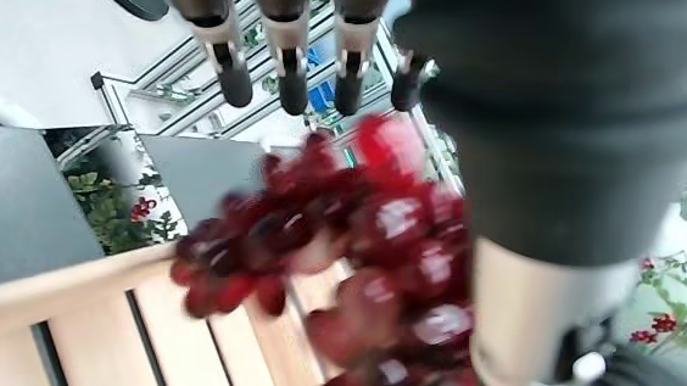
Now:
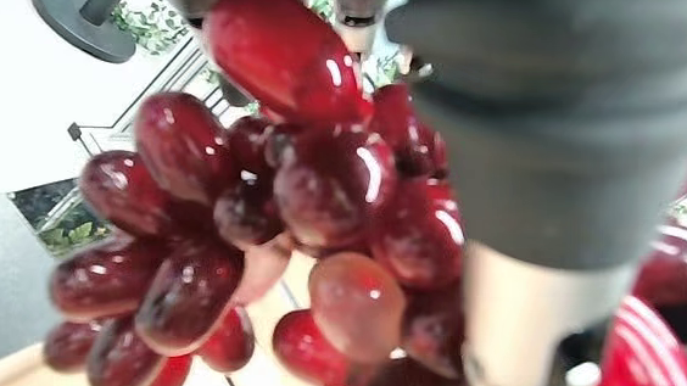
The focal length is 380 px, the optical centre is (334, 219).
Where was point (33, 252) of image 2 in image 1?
[57, 187]
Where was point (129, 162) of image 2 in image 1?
moved
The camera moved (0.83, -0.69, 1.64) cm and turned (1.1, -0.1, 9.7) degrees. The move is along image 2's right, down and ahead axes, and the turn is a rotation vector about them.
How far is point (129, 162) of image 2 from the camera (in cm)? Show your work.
Match in image 1: it moved, so can't triangulate
Depth: about 10.2 cm
